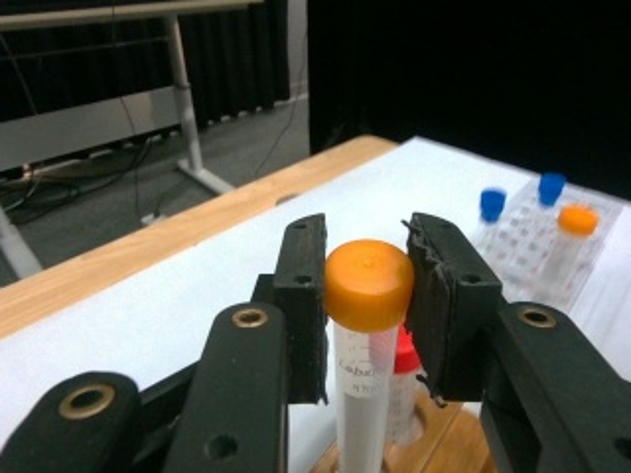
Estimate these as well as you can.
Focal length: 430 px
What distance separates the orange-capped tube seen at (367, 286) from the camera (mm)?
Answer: 80
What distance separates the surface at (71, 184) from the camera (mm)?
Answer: 1891
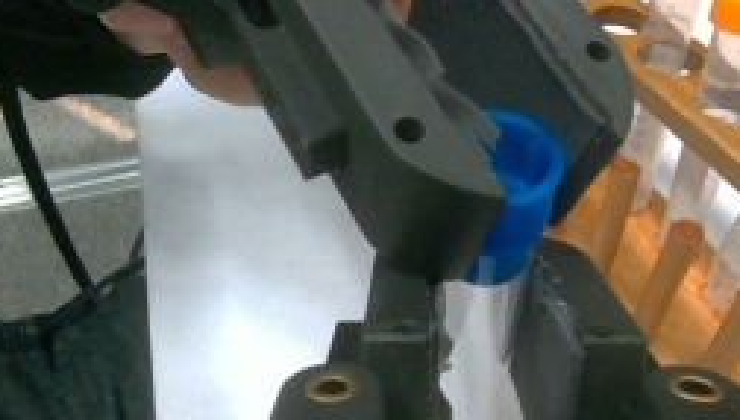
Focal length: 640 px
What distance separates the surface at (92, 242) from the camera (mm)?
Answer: 1196
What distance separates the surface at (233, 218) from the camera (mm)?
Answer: 301
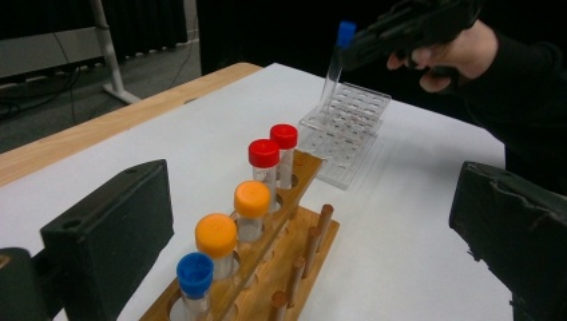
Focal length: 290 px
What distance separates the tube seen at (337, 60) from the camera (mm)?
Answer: 307
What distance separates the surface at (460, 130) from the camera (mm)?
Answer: 527
